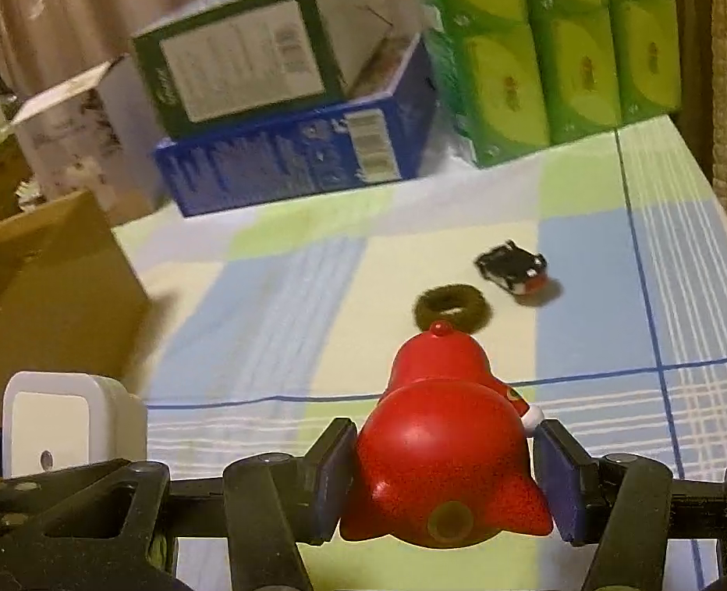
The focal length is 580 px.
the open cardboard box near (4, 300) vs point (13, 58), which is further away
point (13, 58)
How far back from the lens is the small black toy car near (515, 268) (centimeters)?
38.9 cm
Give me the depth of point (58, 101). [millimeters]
590 mm
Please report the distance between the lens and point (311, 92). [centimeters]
52.6 cm
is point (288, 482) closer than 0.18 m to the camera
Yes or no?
yes
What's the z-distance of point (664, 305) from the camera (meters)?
0.347 m
